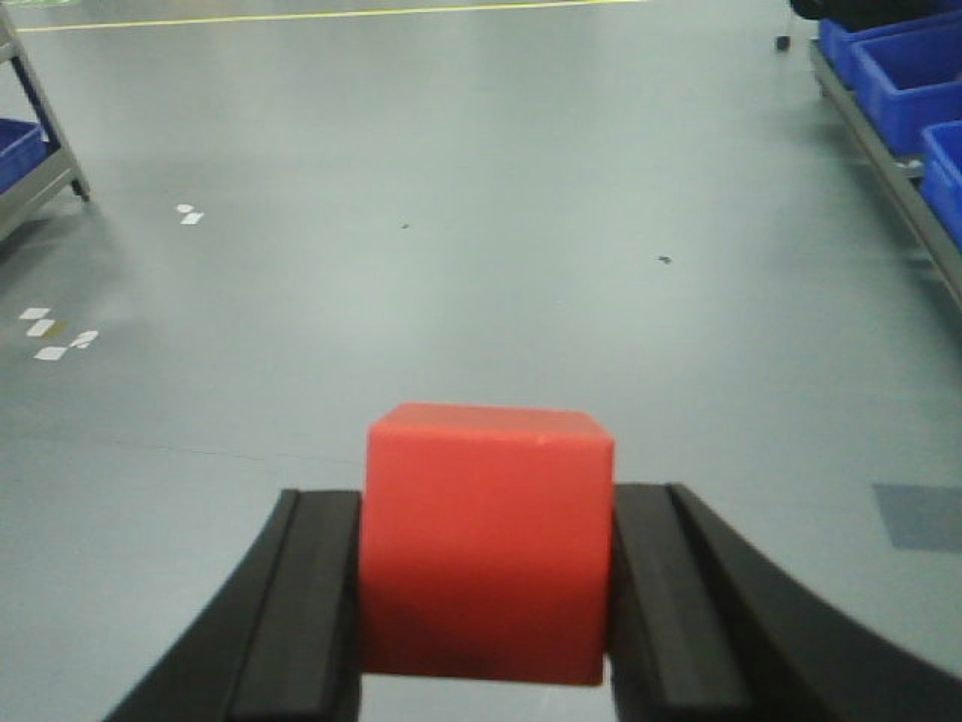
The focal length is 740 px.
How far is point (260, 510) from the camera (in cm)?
136.1
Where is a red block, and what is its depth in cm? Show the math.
Location: (486, 512)
Endpoints: (362, 535), (609, 550)
Span in pixels = √((609 - 362)² + (550 - 535)²) = 247 px
True span ≈ 3.4 cm
Distance = focal length · true span / span in pixels = 740 · 3.4 / 247 = 10.2 cm
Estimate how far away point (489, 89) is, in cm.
283.1
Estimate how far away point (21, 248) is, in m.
2.29
